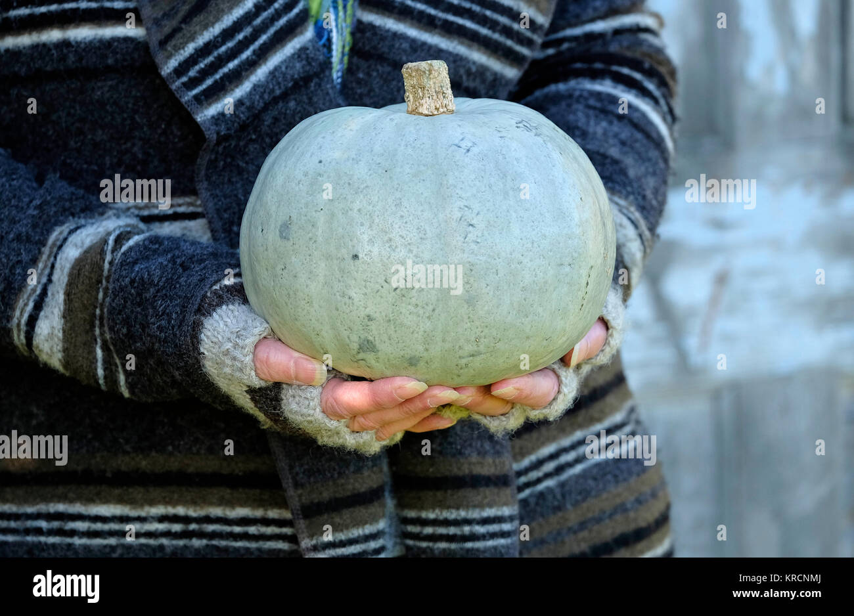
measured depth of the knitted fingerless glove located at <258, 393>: 32.7 in
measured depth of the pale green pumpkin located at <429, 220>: 31.3 in
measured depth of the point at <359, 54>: 37.5 in
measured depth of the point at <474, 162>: 31.9 in
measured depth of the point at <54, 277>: 34.4 in
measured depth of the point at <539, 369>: 34.3 in
